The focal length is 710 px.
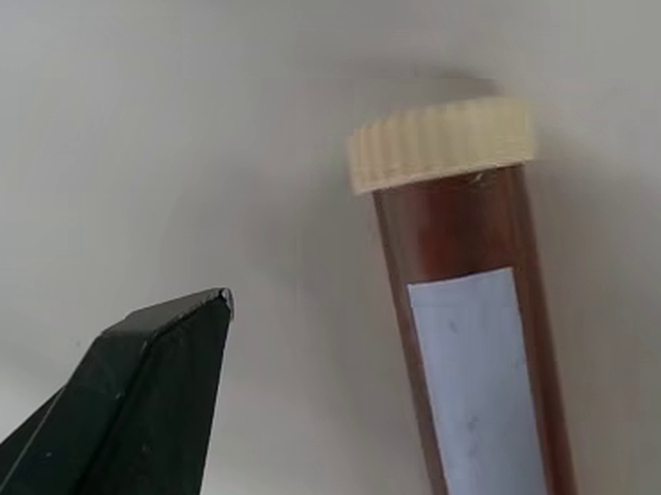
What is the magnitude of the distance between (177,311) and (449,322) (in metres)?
0.045

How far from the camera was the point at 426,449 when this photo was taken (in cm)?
12.3

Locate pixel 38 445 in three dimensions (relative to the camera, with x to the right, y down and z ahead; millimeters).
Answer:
(-27, 18, 67)

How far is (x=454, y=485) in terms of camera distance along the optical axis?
0.384 feet

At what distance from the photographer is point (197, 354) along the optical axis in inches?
3.57

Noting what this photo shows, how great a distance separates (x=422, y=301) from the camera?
0.117 meters

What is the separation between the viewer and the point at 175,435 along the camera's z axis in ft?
0.265

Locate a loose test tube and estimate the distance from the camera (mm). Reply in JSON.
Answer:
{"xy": [474, 406], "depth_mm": 113}

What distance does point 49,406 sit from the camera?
0.071 metres

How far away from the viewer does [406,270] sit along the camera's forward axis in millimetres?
119

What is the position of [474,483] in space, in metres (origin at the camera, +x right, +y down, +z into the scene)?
(0.024, 0.040, 0.115)

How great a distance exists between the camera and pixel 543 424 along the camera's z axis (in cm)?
11.4
